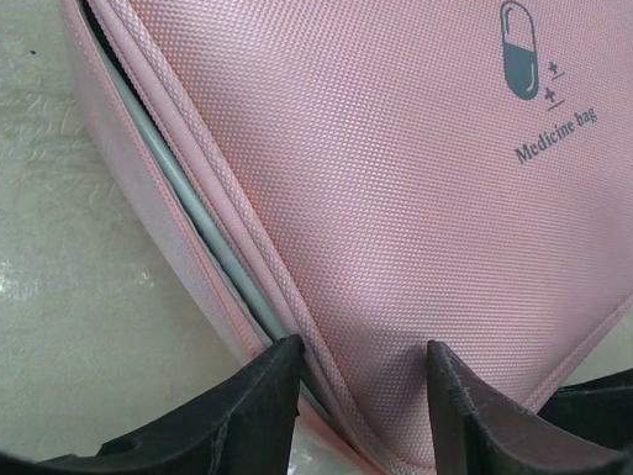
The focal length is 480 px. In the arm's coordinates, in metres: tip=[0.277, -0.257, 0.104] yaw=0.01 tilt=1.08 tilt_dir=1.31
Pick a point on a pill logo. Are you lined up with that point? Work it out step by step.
Pill logo: pixel (521, 61)
Going straight down, the gripper lands at: (361, 351)
Offset right in the image ≈ 0.060 m
Offset up in the image ≈ 0.109 m
Image right, in the arm's axes = (cos(yaw), sin(yaw)) = (cos(0.01), sin(0.01)) = (1.000, 0.010)
Image up, in the arm's axes = (-sin(yaw), cos(yaw)) = (-0.010, 1.000)
Move = offset right · image right + offset up · image up = 0.060 · (1.000, 0.010) + 0.109 · (-0.010, 1.000) = (0.059, 0.110) m
New position = tip + move = (0.277, -0.257) + (0.059, 0.110) = (0.336, -0.147) m
Distance to move = √(0.059² + 0.110²) = 0.125 m
Lined up (within 0.02 m)? 0.125 ≥ 0.02, so no
